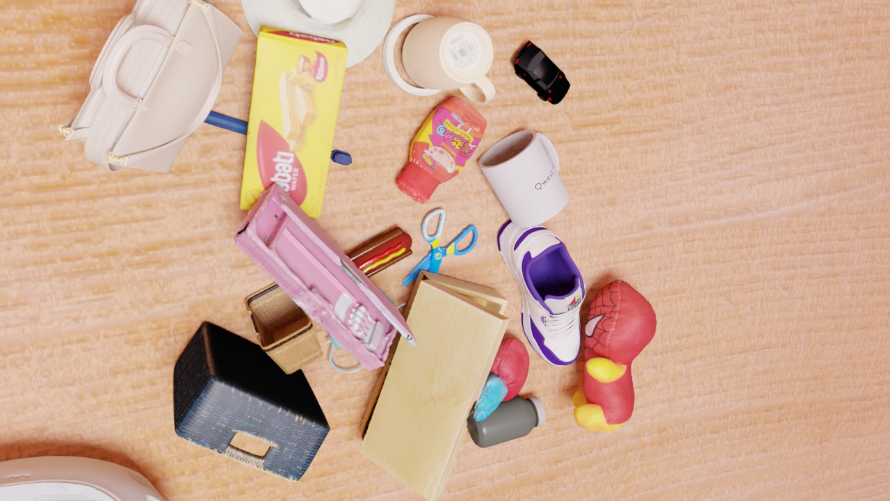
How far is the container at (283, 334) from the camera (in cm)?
76.3
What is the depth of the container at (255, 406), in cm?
72.3
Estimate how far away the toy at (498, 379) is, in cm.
90.0
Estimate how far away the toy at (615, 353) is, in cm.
92.9
